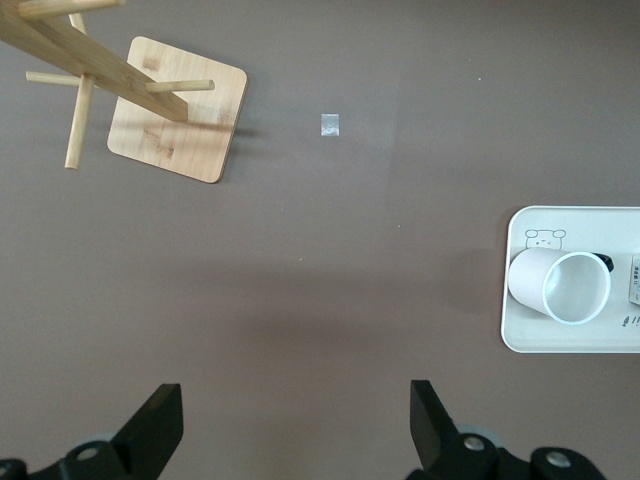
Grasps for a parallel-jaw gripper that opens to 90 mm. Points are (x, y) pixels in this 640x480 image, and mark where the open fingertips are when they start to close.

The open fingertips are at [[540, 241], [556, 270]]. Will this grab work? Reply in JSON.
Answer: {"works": true}

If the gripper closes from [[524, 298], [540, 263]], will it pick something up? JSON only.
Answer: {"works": false, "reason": "finger_hits_object"}

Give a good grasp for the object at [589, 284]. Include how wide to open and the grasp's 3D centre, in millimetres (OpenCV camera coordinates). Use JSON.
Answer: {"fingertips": [[529, 316], [547, 296]], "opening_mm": 35, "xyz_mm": [284, 82, 508]}

